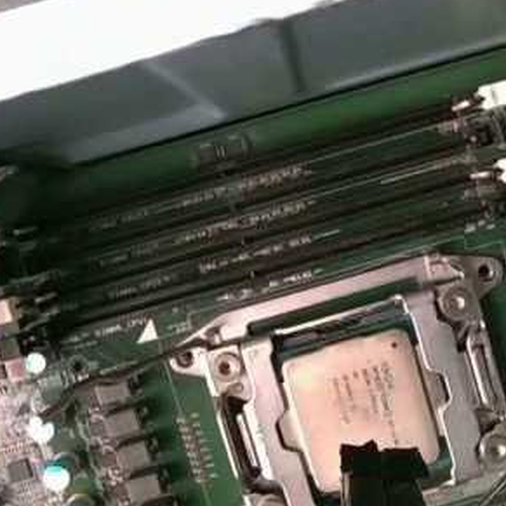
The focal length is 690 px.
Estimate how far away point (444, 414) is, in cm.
20.1
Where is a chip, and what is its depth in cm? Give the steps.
Position in the image: (357, 392)
Opposite edges: (298, 428), (422, 390)
Apparent span = √((422 - 298)² + (428 - 390)²) = 130 px
Real span ≈ 3.8 cm
Depth = focal length × real span / apparent span = 690 × 3.8 / 130 = 20.2 cm
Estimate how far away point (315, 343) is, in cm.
20.3
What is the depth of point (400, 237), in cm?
20.4
